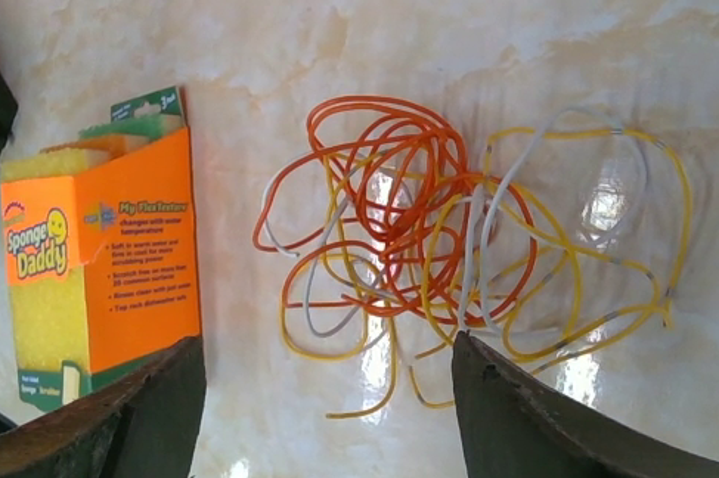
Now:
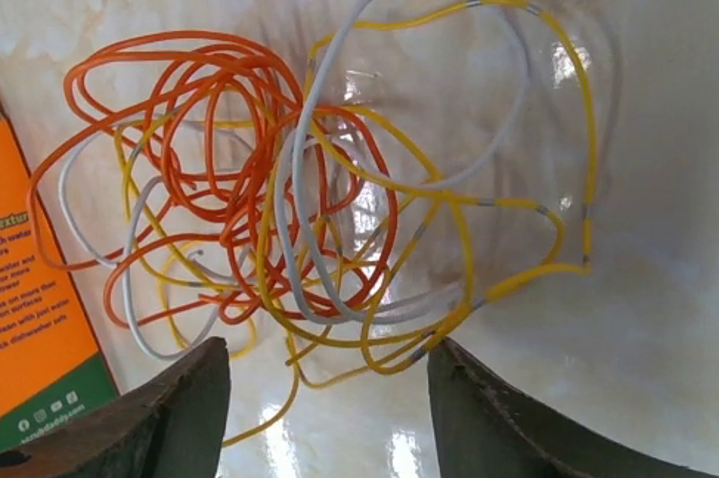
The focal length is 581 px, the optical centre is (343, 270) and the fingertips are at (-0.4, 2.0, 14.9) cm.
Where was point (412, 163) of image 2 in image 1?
[549, 228]
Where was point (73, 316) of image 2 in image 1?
[190, 298]
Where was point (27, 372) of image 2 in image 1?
[148, 333]
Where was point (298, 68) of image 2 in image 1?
[467, 144]
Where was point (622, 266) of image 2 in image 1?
[688, 339]
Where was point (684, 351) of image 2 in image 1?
out of view
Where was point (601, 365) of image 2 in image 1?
[658, 413]
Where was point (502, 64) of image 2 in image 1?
[628, 176]
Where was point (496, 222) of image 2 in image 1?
[595, 289]
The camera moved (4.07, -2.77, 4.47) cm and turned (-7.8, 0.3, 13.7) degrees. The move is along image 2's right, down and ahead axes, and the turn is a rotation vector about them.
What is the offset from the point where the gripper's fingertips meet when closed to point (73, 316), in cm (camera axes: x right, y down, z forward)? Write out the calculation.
Same point in image 1: (190, 298)
Lens distortion: small
With the camera's turn undone = (190, 298) rotated by (7.8, -0.3, -13.7) degrees = (189, 255)
Parallax in x = 189 − 73 = 116 px
Pixels from centre = 189 − 343 = -154 px
Depth = (focal length × move right − pixels from centre × move ahead) / parallax = (581 × 4.07 − (-154) × 4.47) / 116 = (2364.67 − (-688.38)) / 116 = 3053.05 / 116 = 26.3 cm
Right of the camera ≈ -12.4 cm
Down from the camera ≈ 2.1 cm
Offset = (right, down, depth) − fingertips = (-12.4, 2.1, 26.3) − (-0.4, 2.0, 14.9) = (-12.0, 0.1, 11.4) cm
Between the fingers? no
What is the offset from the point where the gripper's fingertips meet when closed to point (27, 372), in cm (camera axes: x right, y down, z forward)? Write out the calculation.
Same point in image 1: (148, 333)
Lens distortion: small
With the camera's turn undone = (148, 333) rotated by (7.8, -0.3, -13.7) degrees = (158, 299)
Parallax in x = 158 − 27 = 131 px
Pixels from centre = 158 − 343 = -185 px
Depth = (focal length × move right − pixels from centre × move ahead) / parallax = (581 × 4.07 − (-185) × 4.47) / 131 = (2364.67 − (-826.95)) / 131 = 3191.62 / 131 = 24.4 cm
Right of the camera ≈ -13.5 cm
Down from the camera ≈ 4.3 cm
Offset = (right, down, depth) − fingertips = (-13.5, 4.3, 24.4) − (-0.4, 2.0, 14.9) = (-13.1, 2.3, 9.5) cm
Between the fingers? no
